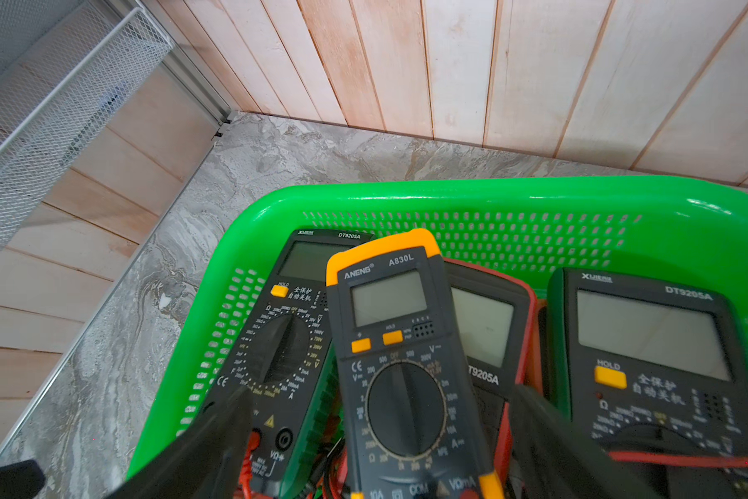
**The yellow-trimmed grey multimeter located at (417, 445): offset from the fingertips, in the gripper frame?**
1.4 cm right / 3.7 cm down / 0.8 cm forward.

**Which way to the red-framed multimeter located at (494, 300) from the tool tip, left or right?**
Right.

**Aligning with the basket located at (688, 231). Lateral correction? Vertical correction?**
17.8 cm right / 2.2 cm up.

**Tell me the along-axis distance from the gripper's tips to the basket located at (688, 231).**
8.8 cm.

